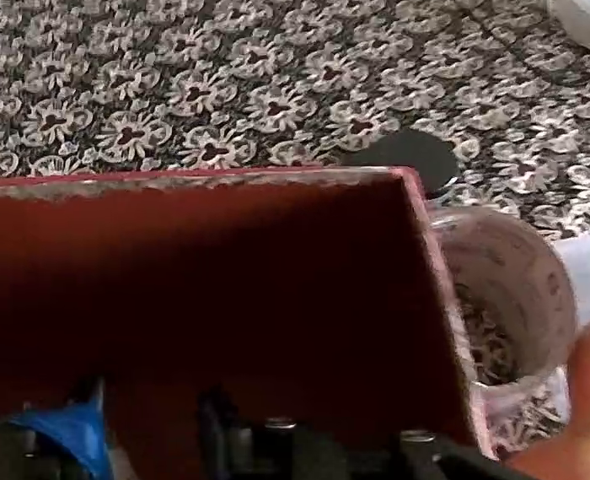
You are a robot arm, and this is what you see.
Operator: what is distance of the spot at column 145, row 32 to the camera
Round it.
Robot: 41 centimeters.
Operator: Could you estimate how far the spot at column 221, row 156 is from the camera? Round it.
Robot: 34 centimeters.
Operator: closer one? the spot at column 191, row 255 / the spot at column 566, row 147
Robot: The spot at column 191, row 255.
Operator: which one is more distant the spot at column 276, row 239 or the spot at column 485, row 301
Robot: The spot at column 485, row 301.
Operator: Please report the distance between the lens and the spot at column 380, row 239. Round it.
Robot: 18 centimeters.
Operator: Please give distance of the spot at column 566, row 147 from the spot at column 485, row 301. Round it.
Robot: 15 centimeters.
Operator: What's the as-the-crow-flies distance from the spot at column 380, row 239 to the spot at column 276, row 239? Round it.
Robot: 3 centimeters.
